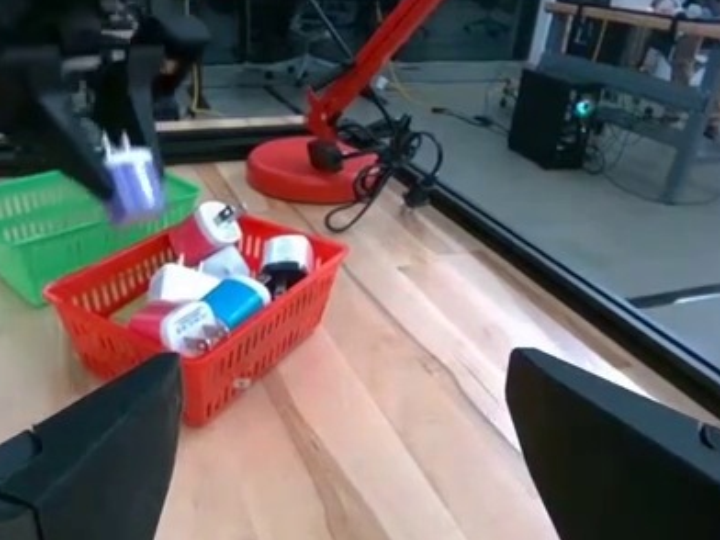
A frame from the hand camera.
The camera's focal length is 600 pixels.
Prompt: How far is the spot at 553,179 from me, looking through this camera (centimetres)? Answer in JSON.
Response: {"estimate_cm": 330.1}

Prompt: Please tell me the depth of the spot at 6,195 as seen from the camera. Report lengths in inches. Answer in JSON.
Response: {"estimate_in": 17.2}

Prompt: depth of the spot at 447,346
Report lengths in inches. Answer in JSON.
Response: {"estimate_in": 15.7}

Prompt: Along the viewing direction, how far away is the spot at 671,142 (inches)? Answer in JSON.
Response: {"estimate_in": 124.7}

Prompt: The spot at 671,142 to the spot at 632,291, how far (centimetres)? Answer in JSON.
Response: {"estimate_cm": 131.0}

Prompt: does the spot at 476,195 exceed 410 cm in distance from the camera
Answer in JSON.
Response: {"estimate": false}

